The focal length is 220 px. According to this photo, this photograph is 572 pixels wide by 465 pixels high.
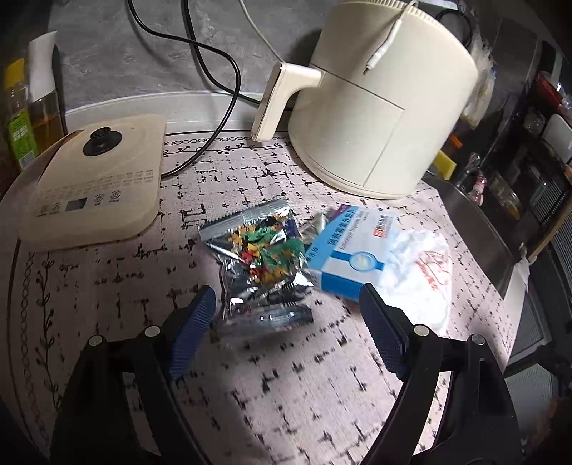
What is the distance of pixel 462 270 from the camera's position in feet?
0.835

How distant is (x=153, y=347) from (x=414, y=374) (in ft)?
0.264

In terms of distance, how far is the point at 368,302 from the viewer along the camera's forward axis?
9.1 cm

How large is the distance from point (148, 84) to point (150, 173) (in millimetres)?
205

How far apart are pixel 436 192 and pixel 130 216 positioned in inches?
18.27

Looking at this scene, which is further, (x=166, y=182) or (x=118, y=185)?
(x=166, y=182)

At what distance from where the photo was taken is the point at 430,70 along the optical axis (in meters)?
0.140

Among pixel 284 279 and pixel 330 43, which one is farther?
pixel 330 43

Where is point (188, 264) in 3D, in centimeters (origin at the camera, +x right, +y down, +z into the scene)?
(-7.8, 2.8, 16.2)

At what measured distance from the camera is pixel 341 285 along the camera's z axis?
6.05 inches

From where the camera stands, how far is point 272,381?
4.79 inches

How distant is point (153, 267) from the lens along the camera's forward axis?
0.151 m

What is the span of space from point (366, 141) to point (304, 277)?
166 mm

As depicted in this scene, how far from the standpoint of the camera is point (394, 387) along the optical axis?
0.432ft

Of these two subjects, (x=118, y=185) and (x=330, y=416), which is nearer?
(x=330, y=416)

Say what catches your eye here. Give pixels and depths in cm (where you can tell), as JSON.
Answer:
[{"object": "silver foil snack wrapper", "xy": [261, 265], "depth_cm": 15.4}, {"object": "patterned mat", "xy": [107, 286], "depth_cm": 12.5}, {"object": "flat cream cooker", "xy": [97, 182]}, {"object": "cream air fryer", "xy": [386, 107], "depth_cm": 18.4}, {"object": "crumpled white bag", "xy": [422, 272], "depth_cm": 16.4}]

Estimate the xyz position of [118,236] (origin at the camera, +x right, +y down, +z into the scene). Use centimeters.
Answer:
(-13.4, 0.6, 13.9)

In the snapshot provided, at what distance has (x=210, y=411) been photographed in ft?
0.318
